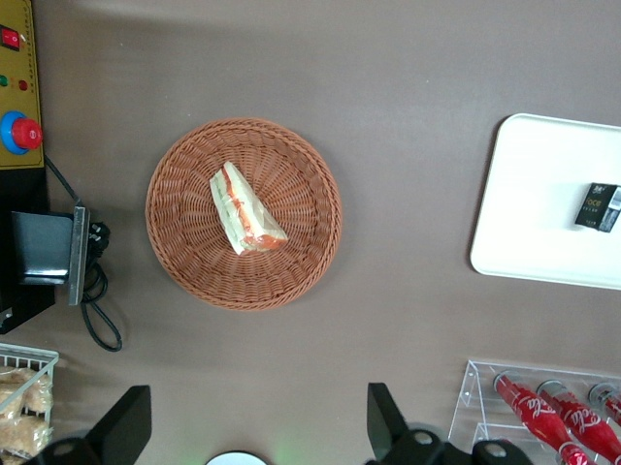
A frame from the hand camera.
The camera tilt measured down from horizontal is 78 deg.
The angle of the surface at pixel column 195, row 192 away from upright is 86 deg.
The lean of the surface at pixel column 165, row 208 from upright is 35 deg.
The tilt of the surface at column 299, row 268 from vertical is 41 deg.
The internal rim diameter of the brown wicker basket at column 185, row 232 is 10.8 inches.
